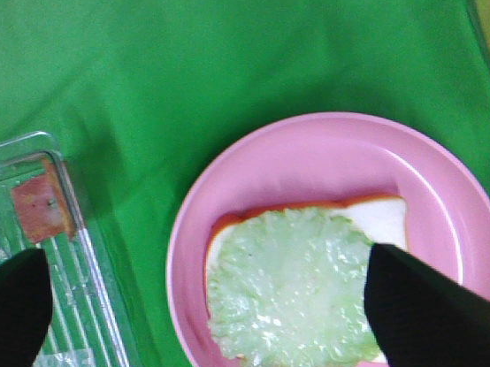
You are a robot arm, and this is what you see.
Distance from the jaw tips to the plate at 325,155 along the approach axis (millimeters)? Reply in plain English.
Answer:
Counting only the direction the gripper points, the plate at 325,155 is ahead of the jaw tips by 168mm.
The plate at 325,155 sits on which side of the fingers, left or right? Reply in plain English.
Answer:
Measured against the claw, the plate at 325,155 lies right.
